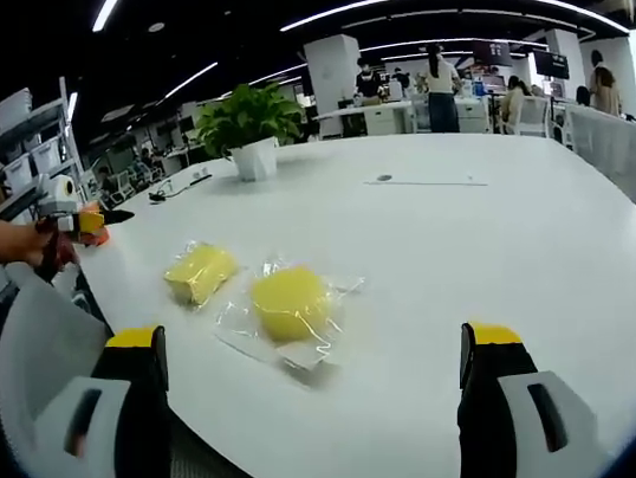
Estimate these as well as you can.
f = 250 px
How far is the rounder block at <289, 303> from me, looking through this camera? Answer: 23.5 cm.
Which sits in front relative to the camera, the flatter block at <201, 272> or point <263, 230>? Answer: Going with the flatter block at <201, 272>.
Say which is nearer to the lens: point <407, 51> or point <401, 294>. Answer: Point <401, 294>.
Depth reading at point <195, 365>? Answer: Roughly 23.0 cm.
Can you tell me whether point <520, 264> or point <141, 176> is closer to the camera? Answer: I'd say point <520, 264>.
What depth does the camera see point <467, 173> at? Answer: It's about 50.4 cm away.
